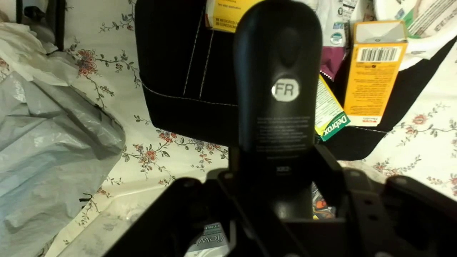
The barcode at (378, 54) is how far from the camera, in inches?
About 11.1 in.

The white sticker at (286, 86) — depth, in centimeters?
Looks like 13.6 cm.

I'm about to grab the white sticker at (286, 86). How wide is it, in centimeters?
1.5 cm wide.

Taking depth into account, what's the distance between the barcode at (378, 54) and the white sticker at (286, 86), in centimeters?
Close to 20.3 cm.

